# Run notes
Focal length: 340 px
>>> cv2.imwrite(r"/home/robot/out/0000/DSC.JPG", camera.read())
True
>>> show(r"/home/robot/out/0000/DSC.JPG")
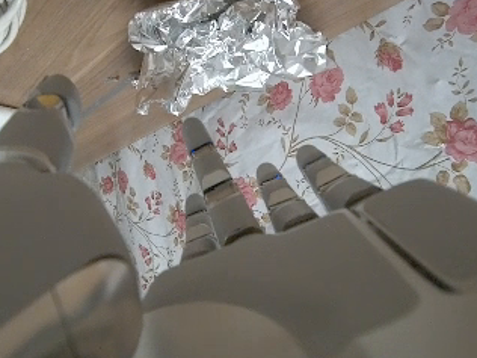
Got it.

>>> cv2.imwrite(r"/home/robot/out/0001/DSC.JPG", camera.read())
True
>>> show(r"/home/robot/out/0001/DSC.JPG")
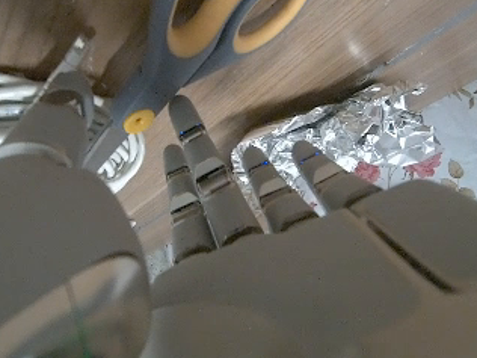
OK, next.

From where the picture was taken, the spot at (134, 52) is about sixteen centimetres away.
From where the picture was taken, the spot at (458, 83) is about forty-nine centimetres away.
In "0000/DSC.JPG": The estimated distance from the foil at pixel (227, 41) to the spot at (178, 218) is fifty-six centimetres.
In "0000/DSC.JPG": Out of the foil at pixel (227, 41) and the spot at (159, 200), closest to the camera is the foil at pixel (227, 41).
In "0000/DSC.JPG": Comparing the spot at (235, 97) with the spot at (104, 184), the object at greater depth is the spot at (104, 184).
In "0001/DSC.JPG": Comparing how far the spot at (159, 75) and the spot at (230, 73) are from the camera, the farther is the spot at (230, 73).
